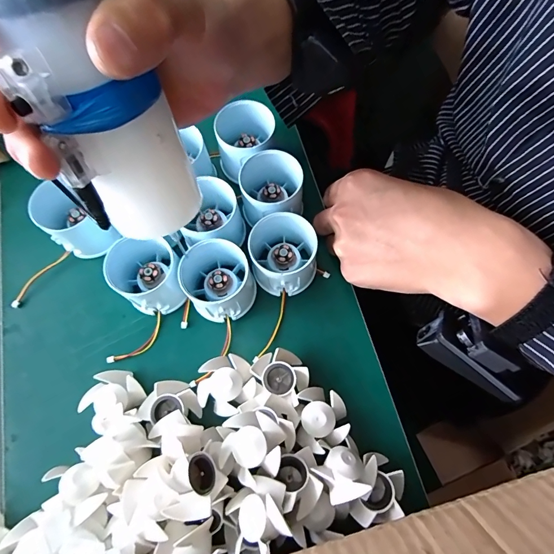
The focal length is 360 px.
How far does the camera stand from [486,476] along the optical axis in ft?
1.79

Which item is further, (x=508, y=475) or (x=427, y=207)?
(x=508, y=475)

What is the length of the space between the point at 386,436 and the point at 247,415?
108 millimetres

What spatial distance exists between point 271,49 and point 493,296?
0.21 meters

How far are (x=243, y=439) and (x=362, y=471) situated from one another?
82 millimetres

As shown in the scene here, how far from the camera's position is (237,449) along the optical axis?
23.8 cm

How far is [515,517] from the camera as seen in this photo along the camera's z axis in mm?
191

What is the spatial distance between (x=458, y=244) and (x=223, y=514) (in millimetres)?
229

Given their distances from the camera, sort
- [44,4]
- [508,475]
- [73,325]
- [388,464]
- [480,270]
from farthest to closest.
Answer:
[508,475] → [73,325] → [388,464] → [480,270] → [44,4]

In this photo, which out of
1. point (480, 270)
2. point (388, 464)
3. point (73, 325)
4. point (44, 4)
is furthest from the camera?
point (73, 325)

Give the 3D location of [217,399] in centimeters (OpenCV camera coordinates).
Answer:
(-4.4, 9.1, 27.0)

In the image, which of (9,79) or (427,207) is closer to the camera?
(9,79)

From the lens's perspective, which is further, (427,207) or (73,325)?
(73,325)

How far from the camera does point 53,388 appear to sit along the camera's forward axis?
29.6 cm

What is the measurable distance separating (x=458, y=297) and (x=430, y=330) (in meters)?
0.04

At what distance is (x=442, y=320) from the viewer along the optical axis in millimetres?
253

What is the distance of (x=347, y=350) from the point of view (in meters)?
0.29

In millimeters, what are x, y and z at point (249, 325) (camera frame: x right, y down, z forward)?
(-23, 41, 301)

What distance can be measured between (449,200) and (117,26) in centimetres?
20.1

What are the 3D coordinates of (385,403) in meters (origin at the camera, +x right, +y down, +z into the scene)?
(0.083, 0.097, 0.279)

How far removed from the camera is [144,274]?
0.29m

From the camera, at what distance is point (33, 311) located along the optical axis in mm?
311

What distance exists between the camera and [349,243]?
25.9 centimetres
